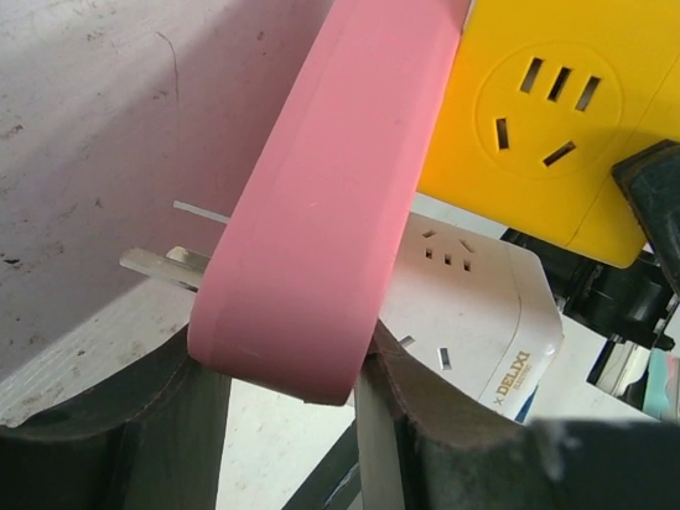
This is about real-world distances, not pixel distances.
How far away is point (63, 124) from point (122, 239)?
0.119ft

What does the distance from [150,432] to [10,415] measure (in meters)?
0.092

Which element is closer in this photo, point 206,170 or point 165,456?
point 165,456

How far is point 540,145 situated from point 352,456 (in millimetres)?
335

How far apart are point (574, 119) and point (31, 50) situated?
0.115 m

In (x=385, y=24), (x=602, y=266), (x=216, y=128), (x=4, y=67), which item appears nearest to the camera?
(x=4, y=67)

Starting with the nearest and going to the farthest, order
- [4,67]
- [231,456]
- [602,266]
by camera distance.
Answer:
[4,67]
[231,456]
[602,266]

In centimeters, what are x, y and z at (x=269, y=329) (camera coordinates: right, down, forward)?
(-1.3, 1.4, 9.7)

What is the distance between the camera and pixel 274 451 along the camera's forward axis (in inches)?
11.27

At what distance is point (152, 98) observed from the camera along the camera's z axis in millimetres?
130

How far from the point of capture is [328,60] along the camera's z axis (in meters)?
0.115

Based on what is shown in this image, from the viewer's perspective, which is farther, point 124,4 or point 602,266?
point 602,266

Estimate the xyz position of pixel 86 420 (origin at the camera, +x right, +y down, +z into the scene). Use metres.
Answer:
(-0.034, 0.022, 0.069)

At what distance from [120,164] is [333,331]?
0.239ft

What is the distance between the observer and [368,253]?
0.100m

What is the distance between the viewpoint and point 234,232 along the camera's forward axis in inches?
3.89

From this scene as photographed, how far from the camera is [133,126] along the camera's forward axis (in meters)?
0.129

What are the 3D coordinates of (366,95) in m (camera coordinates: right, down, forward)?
(0.005, -0.033, 0.112)

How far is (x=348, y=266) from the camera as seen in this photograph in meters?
0.099

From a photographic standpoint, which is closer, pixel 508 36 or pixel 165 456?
pixel 165 456

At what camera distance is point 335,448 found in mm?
366

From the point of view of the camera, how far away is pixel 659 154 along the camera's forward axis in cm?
11.6

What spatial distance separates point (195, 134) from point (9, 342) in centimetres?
7.1
